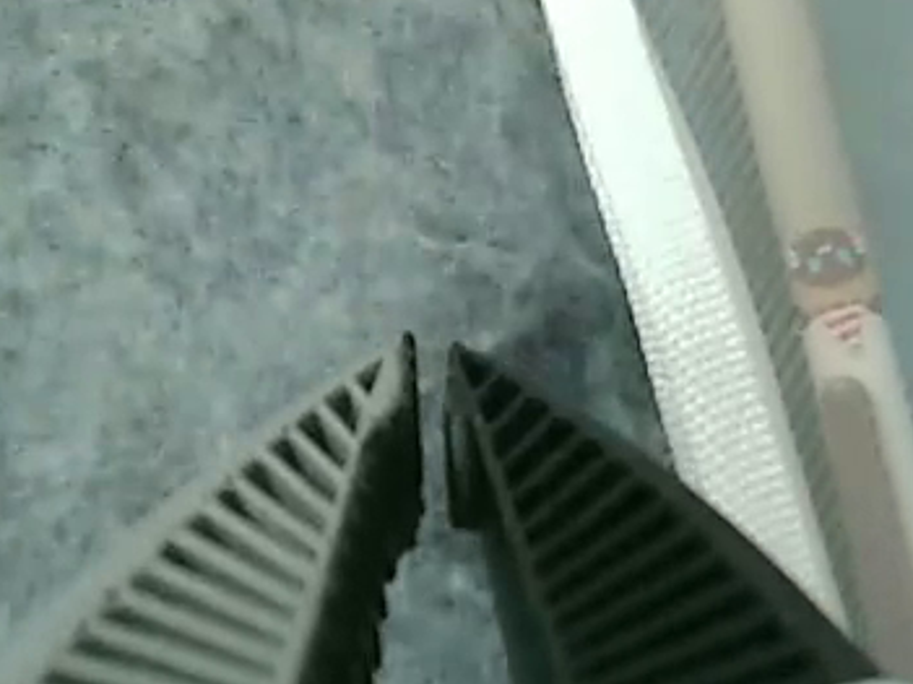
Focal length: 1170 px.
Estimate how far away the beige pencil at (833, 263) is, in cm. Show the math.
True size ≈ 1.1 cm
Opposite edges: (789, 275), (870, 255)
Apparent size = √((870 - 789)² + (275 - 255)²) = 83 px
Depth = focal length × true size / apparent size = 1170 × 1.1 / 83 = 15.5 cm
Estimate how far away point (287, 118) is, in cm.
15.5
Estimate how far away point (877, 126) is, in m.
0.154
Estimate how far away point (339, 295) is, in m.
0.152
